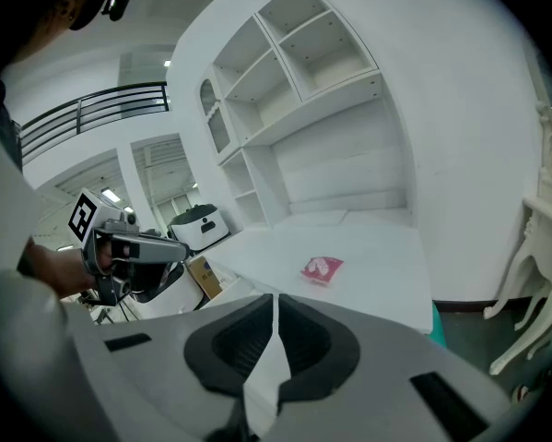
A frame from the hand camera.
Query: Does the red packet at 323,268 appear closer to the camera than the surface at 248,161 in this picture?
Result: yep
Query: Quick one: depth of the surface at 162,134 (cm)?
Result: ~158.3 centimetres
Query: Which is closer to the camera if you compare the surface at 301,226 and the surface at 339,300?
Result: the surface at 339,300
